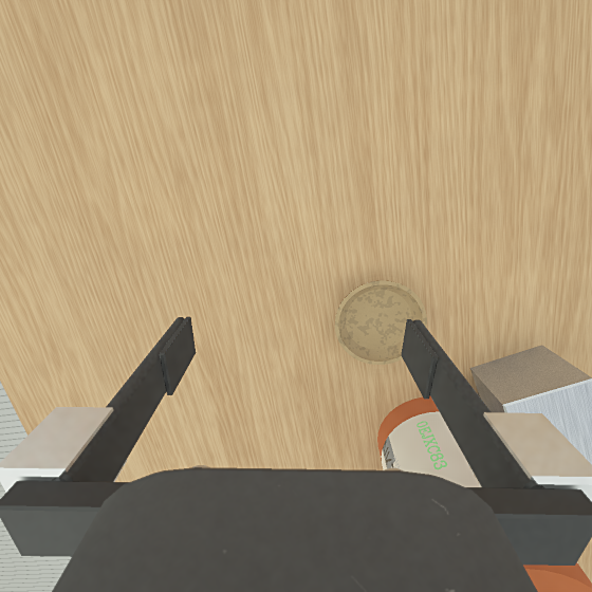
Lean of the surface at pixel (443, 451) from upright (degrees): 0
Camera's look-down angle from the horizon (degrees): 72
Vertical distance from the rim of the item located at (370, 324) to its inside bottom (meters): 0.006
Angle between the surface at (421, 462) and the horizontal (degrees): 90
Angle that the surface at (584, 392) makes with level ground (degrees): 0
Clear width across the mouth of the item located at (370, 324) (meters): 0.047
